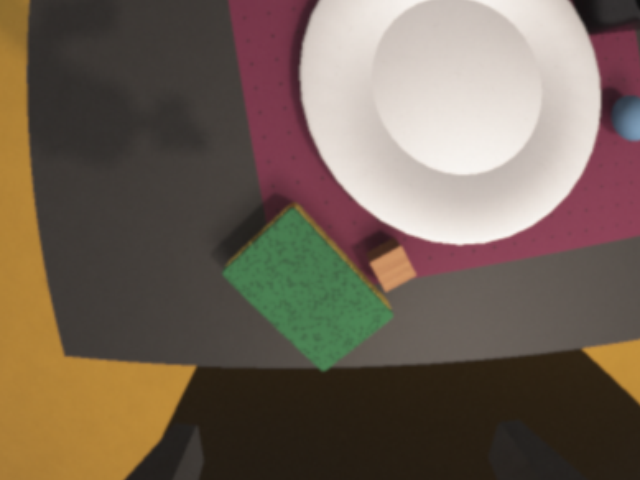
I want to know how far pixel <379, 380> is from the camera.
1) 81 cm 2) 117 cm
1
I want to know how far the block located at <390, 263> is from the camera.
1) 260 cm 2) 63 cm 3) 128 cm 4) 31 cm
4
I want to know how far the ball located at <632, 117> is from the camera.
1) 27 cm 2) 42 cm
1
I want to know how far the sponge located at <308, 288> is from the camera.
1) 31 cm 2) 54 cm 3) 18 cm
1
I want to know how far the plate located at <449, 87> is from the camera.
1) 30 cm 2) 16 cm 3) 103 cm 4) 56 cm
1
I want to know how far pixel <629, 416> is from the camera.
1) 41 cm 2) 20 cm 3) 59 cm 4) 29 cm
3
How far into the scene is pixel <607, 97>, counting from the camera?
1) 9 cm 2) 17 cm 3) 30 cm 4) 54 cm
3
